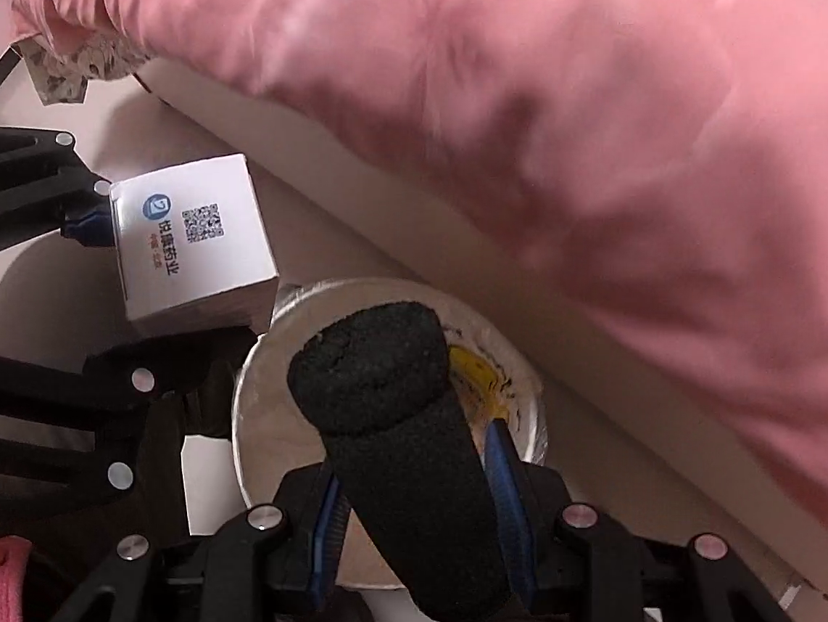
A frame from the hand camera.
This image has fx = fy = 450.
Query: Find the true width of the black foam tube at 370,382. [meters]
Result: 0.027
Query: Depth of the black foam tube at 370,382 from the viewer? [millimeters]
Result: 76
